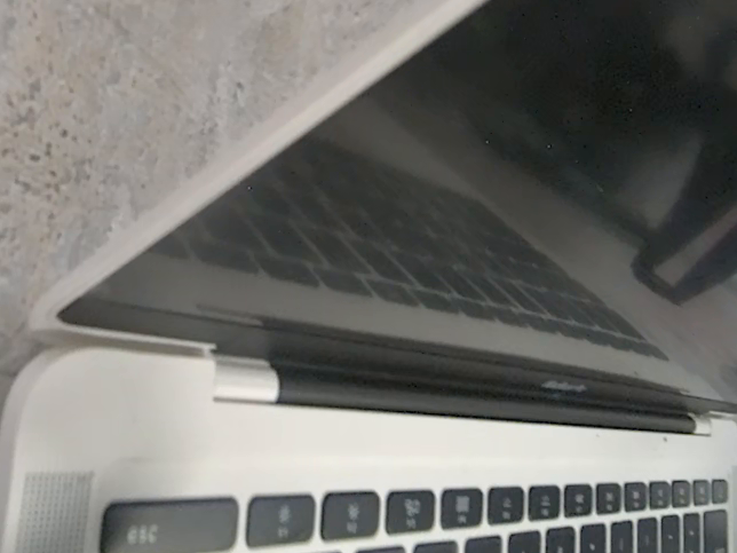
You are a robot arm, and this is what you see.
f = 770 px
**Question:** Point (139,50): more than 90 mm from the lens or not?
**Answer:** Yep.

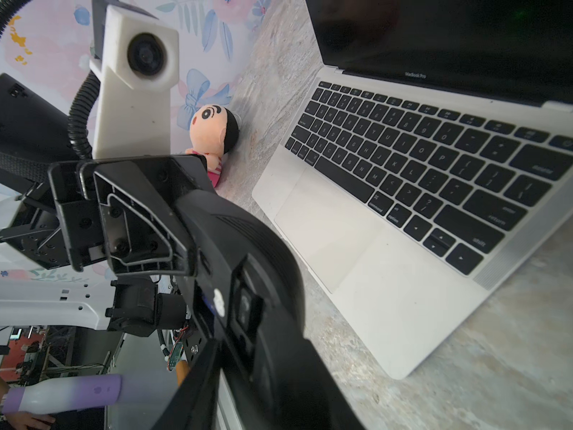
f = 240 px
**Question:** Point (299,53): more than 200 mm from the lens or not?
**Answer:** Yep.

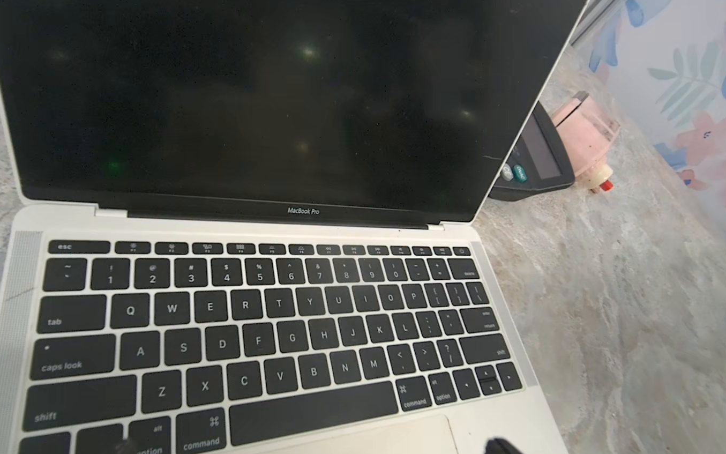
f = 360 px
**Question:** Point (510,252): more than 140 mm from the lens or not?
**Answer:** Yep.

